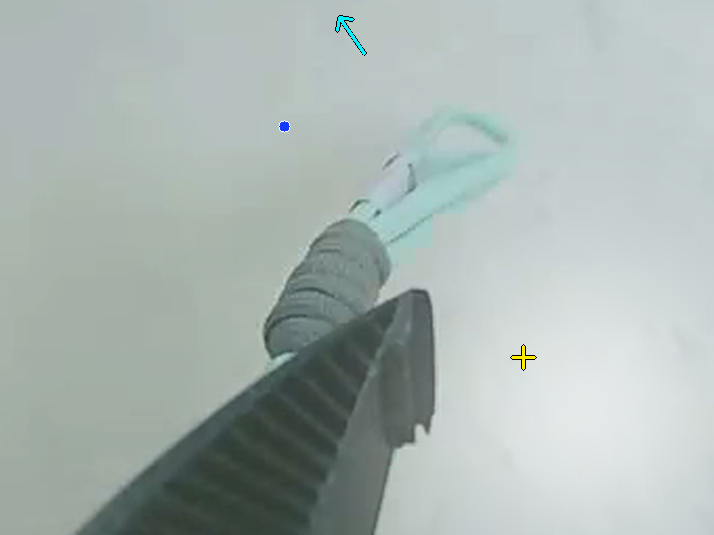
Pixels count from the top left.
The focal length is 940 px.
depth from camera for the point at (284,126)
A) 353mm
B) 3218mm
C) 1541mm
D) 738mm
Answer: A
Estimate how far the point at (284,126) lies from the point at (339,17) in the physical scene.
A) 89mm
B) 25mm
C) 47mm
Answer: C
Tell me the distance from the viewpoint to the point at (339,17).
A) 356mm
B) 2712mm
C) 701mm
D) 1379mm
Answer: A
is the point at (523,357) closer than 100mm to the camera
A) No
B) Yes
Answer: A
